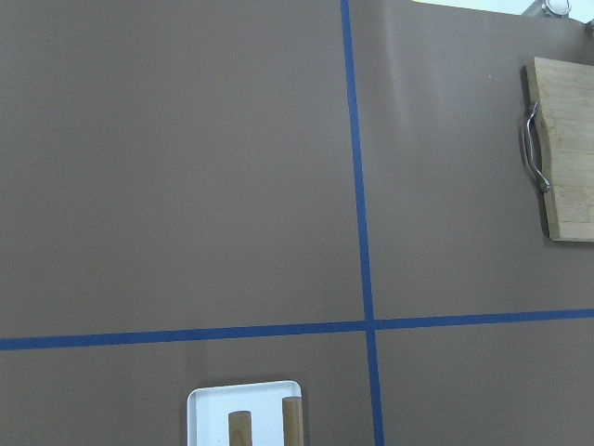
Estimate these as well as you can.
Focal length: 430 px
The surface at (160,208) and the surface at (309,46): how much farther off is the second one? 7.6cm
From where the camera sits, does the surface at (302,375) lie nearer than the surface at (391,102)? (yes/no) Yes
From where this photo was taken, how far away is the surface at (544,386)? 47.8cm
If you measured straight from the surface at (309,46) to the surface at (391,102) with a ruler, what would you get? 11.6cm
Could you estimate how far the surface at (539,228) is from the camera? 52.1cm
